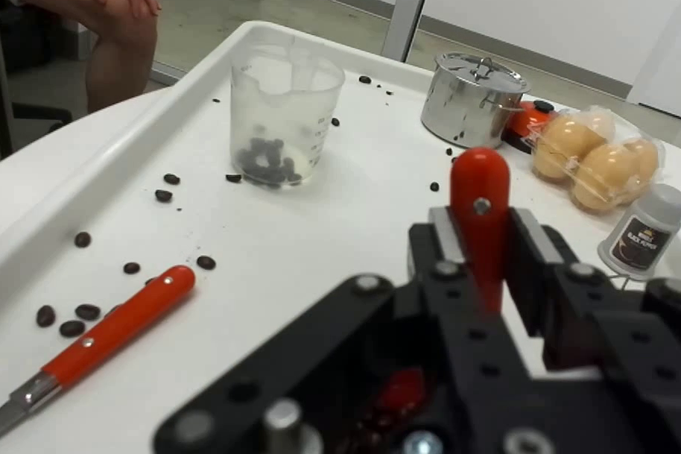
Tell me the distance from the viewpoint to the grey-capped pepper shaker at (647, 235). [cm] about 40.9 cm
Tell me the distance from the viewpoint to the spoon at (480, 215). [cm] about 16.2 cm
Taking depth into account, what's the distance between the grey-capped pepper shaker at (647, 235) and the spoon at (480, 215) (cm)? about 30.2 cm
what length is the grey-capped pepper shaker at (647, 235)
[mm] about 77 mm
